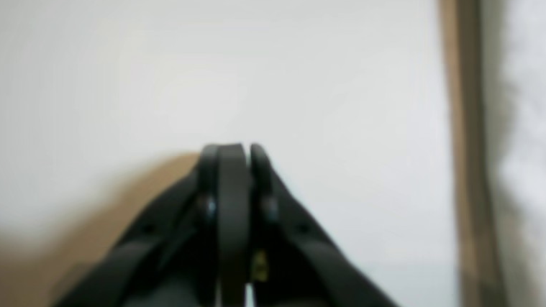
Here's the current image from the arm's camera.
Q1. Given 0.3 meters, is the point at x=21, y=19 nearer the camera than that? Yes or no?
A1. Yes.

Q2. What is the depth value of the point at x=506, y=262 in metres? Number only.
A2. 0.117

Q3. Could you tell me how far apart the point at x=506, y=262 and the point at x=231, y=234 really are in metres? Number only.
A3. 0.081

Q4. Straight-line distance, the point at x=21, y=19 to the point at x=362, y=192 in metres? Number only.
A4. 0.121

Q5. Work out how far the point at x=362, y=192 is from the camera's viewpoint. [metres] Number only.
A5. 0.117

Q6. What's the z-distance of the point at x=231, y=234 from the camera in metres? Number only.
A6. 0.096

